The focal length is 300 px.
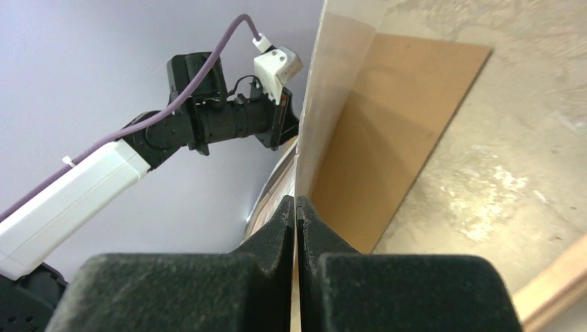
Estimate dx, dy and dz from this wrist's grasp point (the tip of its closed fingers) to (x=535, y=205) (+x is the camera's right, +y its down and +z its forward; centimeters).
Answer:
(20.5, 1.5, 10.6)

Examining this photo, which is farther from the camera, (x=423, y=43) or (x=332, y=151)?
(x=332, y=151)

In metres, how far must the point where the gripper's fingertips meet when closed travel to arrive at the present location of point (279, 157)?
0.52

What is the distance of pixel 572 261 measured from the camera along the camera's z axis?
0.20 meters

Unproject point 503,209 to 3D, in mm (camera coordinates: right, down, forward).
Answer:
(189, 35, 275)

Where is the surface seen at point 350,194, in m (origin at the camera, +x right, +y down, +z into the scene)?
(0.074, 0.034, 0.434)

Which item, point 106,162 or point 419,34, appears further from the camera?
point 419,34

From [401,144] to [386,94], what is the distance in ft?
0.28

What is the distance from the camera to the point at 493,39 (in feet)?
1.04

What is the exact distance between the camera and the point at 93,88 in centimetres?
46.3

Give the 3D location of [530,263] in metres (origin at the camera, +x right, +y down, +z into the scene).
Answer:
(0.194, 0.077, 0.249)

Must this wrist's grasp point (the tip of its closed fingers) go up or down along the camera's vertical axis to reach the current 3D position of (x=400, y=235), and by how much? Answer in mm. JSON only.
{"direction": "down", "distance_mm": 61}

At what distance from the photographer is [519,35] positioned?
295 mm

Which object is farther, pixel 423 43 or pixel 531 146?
pixel 423 43

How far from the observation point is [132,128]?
0.34 meters

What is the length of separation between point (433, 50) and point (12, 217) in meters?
0.51

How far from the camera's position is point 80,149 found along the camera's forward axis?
0.50 m

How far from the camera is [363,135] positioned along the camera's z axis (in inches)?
17.33

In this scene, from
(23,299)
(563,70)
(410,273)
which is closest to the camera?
(410,273)

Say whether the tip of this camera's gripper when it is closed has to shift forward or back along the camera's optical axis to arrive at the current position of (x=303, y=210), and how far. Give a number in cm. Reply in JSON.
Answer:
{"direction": "back", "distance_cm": 3.3}

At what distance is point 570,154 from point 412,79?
0.20 m

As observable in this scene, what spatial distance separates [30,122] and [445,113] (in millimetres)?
585

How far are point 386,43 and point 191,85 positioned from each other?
0.933 ft

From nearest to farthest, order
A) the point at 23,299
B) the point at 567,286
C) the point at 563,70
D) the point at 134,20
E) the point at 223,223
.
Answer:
the point at 567,286 → the point at 563,70 → the point at 23,299 → the point at 134,20 → the point at 223,223

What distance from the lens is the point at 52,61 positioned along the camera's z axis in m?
0.43

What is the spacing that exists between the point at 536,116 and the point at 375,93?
0.685ft

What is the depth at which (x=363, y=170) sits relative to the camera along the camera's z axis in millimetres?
424
